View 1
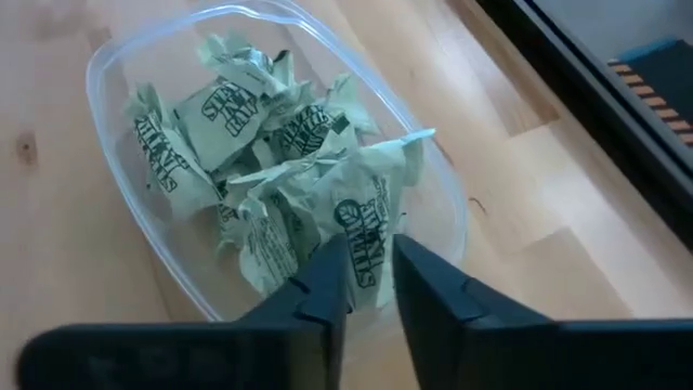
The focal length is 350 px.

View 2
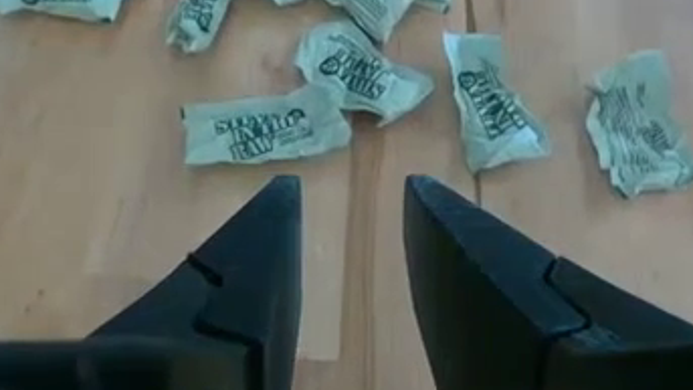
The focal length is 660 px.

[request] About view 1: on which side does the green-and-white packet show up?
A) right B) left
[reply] B
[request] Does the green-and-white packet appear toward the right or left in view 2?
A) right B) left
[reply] A
